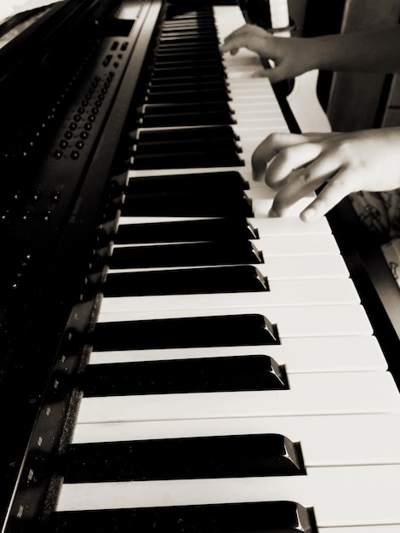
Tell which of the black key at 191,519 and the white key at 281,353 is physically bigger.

The white key

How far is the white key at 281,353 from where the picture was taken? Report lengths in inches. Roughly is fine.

~11 inches

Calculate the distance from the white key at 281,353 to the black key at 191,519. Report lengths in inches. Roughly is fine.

~3 inches

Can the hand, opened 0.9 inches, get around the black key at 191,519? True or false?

True

